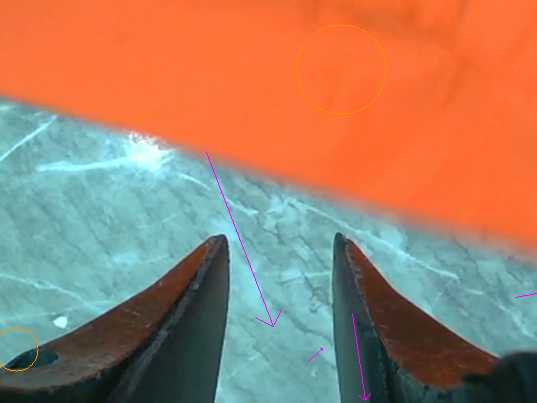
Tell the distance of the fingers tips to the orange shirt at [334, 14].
7.0 in
